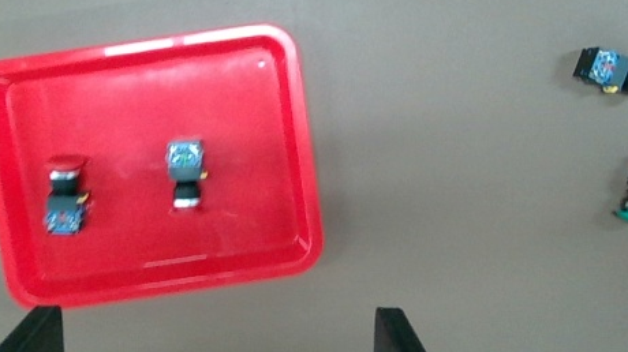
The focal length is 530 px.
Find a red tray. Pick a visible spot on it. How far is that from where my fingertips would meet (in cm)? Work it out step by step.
Where the fingertips would meet: at (220, 319), depth ≈ 16.4 cm
Red tray: at (250, 141), depth ≈ 56.9 cm
Ahead = object depth - fingertip depth = 56.9 - 16.4 = 40.5 cm
Right of the fingertips ≈ 0.7 cm
Down from the fingertips ≈ -3.9 cm
Distance = sqrt(ahead^2 + right^2 + down^2) = sqrt(40.5^2 + 0.7^2 + (-3.9)^2) = 40.7 cm
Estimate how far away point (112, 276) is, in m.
0.569
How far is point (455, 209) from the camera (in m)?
0.582
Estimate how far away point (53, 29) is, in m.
0.551
